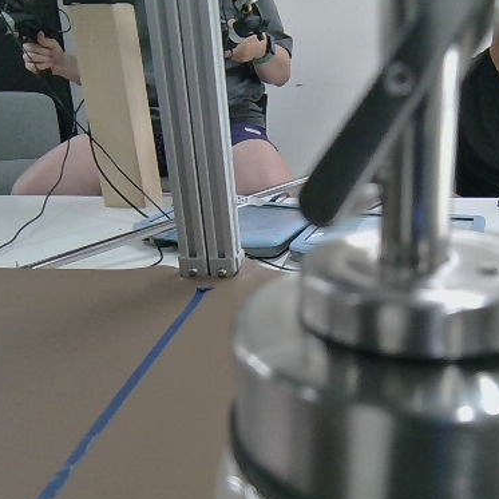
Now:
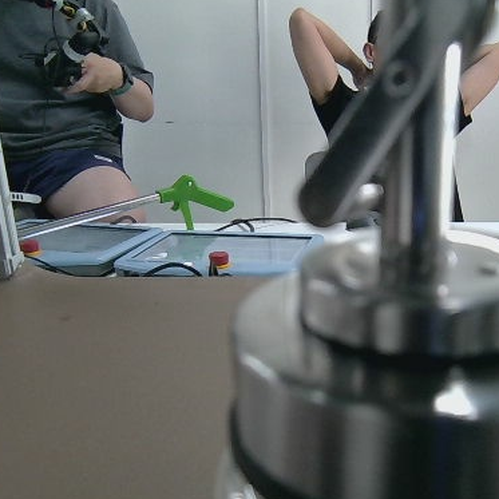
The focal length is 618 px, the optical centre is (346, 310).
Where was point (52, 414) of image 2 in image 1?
hidden
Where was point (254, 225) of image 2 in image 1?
hidden
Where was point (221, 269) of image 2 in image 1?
hidden
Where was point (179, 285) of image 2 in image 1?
hidden
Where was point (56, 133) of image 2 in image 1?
hidden
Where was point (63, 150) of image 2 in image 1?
hidden
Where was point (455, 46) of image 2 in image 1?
moved
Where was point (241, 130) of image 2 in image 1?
hidden
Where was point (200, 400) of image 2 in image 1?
hidden
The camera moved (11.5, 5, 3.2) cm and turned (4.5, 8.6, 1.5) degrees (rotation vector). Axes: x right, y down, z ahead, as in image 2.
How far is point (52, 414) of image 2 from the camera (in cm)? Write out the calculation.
Same point in image 1: hidden, so can't triangulate
Depth ≈ 39.5 cm
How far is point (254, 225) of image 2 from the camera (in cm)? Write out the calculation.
Same point in image 1: hidden, so can't triangulate
Depth ≈ 125.3 cm
